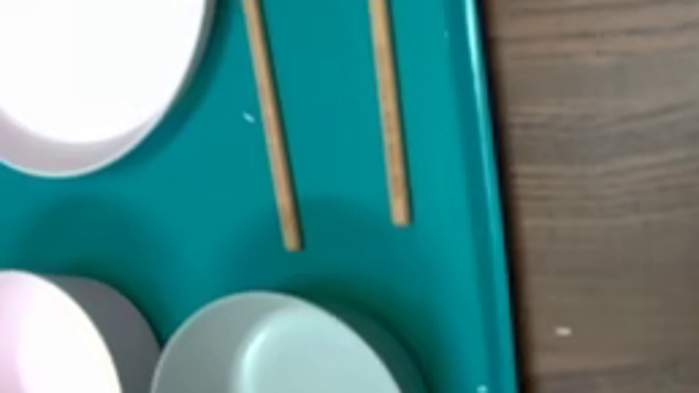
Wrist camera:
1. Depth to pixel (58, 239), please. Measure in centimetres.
44.9 centimetres.
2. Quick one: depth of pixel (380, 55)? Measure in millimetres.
357 millimetres.
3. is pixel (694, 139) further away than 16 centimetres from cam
Yes.
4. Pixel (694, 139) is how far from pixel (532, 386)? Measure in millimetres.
113 millimetres.
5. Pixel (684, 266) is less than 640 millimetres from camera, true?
Yes.
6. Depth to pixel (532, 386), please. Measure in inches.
13.8 inches.
